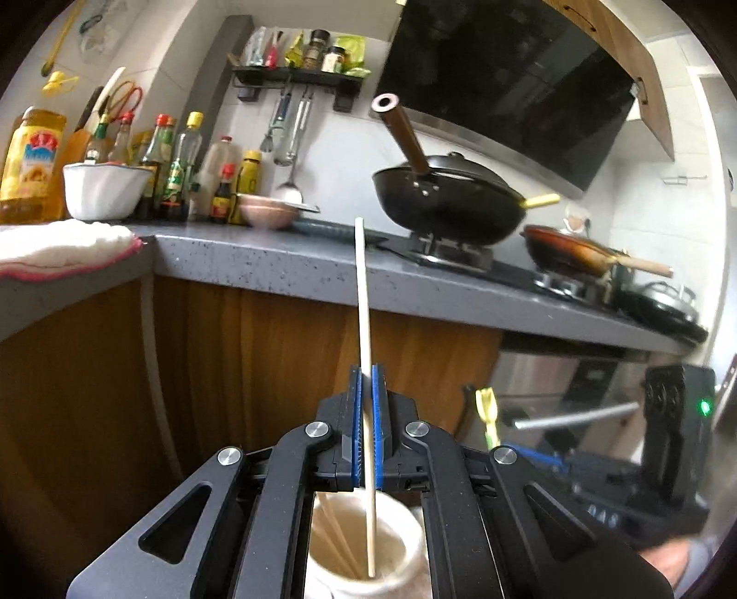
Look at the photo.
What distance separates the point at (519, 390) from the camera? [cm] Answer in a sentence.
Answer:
From the lens, the point at (519, 390) is about 39.9 centimeters away.
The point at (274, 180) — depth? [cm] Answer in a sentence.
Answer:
Relative to the camera, the point at (274, 180) sits at a depth of 76.5 centimeters.
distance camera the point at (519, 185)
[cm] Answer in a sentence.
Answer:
The range from the camera to the point at (519, 185) is 87.9 centimeters.
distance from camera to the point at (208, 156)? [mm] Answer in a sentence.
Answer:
The point at (208, 156) appears at a camera distance of 610 millimeters.
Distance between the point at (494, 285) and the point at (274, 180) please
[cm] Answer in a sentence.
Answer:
As the crow flies, the point at (494, 285) to the point at (274, 180) is 70.5 centimeters.
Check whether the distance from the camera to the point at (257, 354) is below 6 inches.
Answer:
No.
